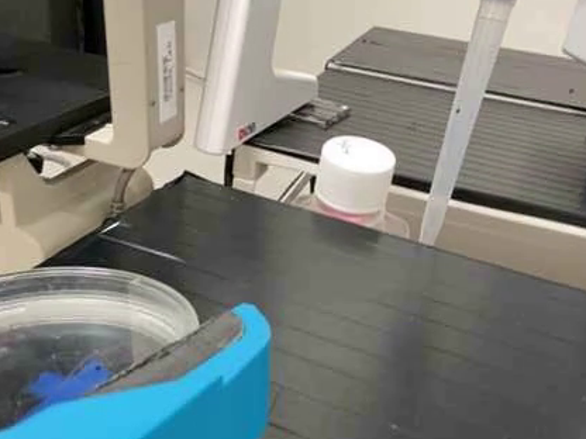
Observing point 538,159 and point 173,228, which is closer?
point 173,228

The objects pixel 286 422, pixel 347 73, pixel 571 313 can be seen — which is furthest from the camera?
pixel 347 73

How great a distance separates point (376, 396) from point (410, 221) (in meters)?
0.18

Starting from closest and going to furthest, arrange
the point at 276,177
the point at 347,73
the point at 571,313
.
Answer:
the point at 571,313
the point at 276,177
the point at 347,73

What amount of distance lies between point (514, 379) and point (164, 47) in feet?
0.75

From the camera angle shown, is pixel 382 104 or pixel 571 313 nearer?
pixel 571 313

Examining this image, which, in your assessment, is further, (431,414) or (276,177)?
(276,177)

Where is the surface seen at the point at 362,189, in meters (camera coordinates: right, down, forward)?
(0.034, -0.015, 0.310)

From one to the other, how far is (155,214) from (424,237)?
5.58 inches

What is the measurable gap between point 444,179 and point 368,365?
14.4 cm

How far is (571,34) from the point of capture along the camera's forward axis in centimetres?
54.5

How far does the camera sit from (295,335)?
22.5 cm

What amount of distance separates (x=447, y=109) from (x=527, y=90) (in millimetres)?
120

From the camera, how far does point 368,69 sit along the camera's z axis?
2.020 ft

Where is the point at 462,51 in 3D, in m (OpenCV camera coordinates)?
(0.197, -0.195, 0.748)

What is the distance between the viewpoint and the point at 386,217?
1.197 ft

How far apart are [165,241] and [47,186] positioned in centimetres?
12.0

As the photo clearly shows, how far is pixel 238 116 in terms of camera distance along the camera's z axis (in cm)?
36.2

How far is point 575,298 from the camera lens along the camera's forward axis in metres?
0.27

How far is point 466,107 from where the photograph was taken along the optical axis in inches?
12.24

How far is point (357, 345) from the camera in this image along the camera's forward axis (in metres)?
0.22

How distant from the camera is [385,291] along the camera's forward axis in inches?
10.16

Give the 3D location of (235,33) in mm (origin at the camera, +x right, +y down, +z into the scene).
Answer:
(-30, -98, 342)
